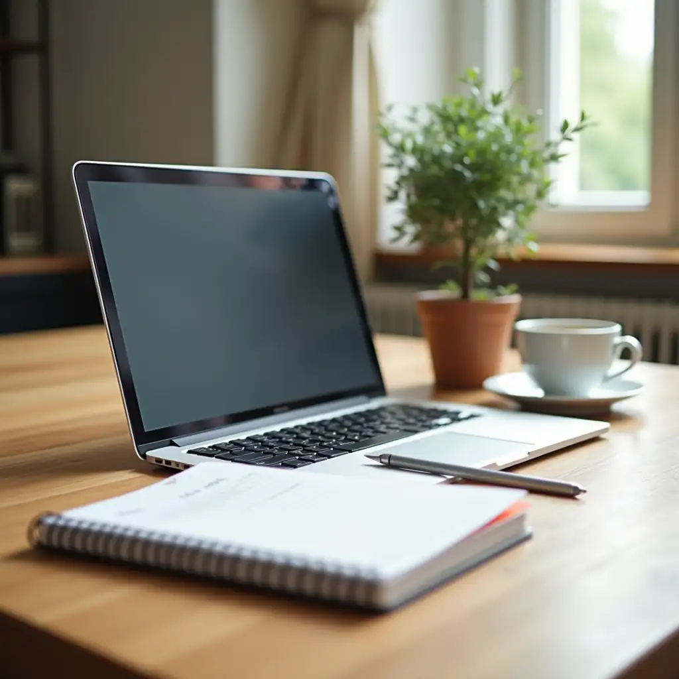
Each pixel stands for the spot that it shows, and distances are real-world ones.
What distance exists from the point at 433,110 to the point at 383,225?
1278 mm

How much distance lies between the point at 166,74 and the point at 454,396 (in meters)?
1.71

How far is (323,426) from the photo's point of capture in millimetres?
952

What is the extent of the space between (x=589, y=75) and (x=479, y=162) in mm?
1393

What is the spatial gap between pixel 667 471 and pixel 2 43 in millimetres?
2490

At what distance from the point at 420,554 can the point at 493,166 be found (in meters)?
0.78

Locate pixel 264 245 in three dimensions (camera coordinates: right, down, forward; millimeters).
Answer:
(-80, -101, 1074)

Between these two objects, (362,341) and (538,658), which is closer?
(538,658)

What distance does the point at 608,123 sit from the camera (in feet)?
8.04

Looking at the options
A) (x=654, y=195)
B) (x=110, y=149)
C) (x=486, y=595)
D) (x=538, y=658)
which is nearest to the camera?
(x=538, y=658)

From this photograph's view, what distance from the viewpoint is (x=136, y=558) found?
59 centimetres

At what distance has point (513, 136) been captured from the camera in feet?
4.08

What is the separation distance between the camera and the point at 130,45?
271 cm

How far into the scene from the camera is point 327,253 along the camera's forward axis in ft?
3.80

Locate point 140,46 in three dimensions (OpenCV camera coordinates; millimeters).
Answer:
(-533, -784, 2682)

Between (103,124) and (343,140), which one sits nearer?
(343,140)

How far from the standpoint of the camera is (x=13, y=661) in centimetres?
53

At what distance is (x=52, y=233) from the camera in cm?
296

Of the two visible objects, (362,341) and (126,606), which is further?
(362,341)

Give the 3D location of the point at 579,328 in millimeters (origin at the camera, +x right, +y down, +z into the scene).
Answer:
(289, -13, 1211)

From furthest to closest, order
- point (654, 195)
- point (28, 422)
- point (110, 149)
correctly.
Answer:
1. point (110, 149)
2. point (654, 195)
3. point (28, 422)

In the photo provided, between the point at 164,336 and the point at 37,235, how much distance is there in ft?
7.21

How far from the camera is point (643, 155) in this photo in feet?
7.87
